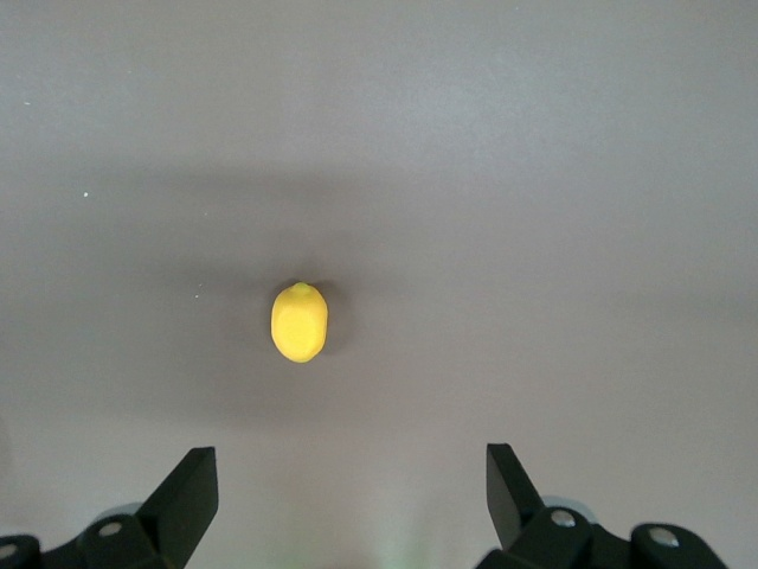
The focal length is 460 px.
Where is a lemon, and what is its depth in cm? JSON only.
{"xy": [299, 313], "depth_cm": 48.5}
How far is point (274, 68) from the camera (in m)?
0.46
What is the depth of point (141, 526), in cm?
10.7
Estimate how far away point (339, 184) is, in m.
0.49
